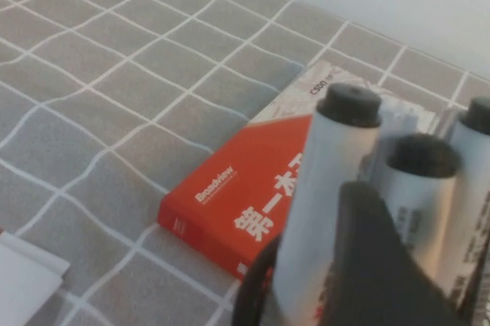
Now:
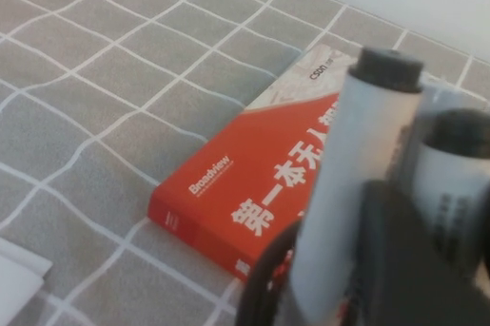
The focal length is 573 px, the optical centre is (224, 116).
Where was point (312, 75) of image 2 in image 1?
[313, 90]
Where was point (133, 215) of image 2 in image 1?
[144, 220]
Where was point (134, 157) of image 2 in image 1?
[145, 167]
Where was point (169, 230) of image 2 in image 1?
[177, 235]
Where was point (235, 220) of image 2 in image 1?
[237, 226]
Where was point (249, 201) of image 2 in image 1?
[251, 208]
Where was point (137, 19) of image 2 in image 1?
[149, 35]
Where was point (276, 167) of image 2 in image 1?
[276, 178]
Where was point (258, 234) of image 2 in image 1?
[258, 239]
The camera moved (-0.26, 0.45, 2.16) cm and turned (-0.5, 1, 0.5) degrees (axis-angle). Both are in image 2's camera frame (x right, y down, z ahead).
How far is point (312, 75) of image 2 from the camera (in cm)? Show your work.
Same point in image 1: (313, 90)
Lens distortion: small
Without the rotation = (313, 90) rotated by (0.5, -1, -0.5) degrees = (303, 84)
Shift in x = 303 - 312 = -9 px, too small to triangulate
Estimated depth: about 33.2 cm
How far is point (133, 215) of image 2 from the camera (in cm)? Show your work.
Same point in image 1: (144, 220)
Lens distortion: small
Without the rotation = (144, 220) rotated by (0.5, -1, -0.5) degrees = (135, 216)
Shift in x = 135 - 133 = 2 px, too small to triangulate
Estimated depth: about 25.0 cm
